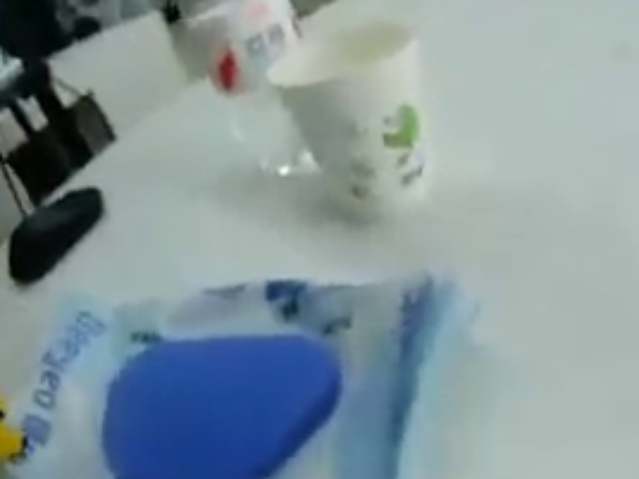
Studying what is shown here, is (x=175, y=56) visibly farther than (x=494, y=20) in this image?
Yes

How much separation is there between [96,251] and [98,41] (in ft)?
5.875

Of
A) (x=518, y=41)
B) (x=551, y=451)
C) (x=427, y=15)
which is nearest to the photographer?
(x=551, y=451)

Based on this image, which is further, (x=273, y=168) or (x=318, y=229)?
(x=273, y=168)

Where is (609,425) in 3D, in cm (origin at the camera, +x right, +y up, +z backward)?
(8.8, -5.5, -12.9)

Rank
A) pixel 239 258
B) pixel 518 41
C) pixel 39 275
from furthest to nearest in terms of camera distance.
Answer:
pixel 518 41 → pixel 39 275 → pixel 239 258

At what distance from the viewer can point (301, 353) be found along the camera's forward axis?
0.183m

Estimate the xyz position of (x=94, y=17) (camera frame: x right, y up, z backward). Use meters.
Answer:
(-2.089, 2.060, -3.992)

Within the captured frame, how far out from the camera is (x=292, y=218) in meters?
0.276

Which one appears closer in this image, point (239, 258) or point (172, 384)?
point (172, 384)

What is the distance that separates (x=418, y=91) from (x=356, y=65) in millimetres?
42

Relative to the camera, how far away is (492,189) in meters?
0.236

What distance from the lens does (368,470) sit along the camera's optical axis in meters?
0.139

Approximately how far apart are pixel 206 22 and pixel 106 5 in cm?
470.8

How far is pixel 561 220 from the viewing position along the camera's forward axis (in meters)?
0.204

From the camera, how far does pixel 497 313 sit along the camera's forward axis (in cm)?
17.9

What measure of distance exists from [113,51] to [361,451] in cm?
198.8

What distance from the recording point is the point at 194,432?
171mm

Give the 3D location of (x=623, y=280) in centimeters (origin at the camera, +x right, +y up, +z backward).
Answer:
(11.5, -1.3, -16.8)

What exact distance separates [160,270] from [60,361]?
8.3cm

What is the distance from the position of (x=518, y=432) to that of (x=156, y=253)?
0.237m

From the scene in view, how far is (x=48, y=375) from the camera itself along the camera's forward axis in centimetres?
21.6

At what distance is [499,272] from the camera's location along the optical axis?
194 millimetres
